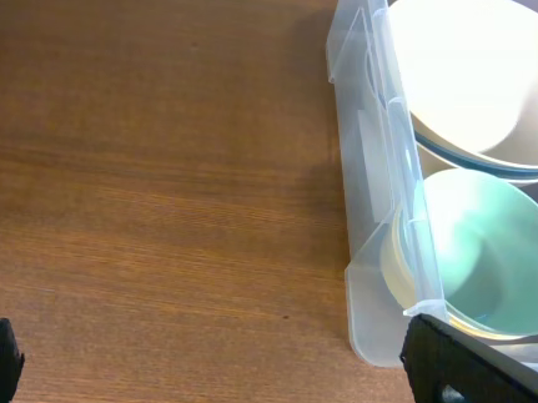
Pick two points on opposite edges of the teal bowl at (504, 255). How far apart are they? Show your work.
Physical size: about 11.5 cm
Edge pixels: (489, 175), (519, 335)
Size in the image = sqrt((519 - 489)^2 + (335 - 175)^2) = 163 px
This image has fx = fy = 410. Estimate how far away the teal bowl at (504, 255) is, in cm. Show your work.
Distance from the camera = focal length * physical size / size in the image = 410 * 11.5 / 163 = 28.9 cm
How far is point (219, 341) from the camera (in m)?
0.30
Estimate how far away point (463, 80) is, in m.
0.41
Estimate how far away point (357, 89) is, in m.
0.34
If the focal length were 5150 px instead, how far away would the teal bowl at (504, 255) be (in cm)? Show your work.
Distance from the camera = focal length * physical size / size in the image = 5150 * 11.5 / 163 = 363.3 cm
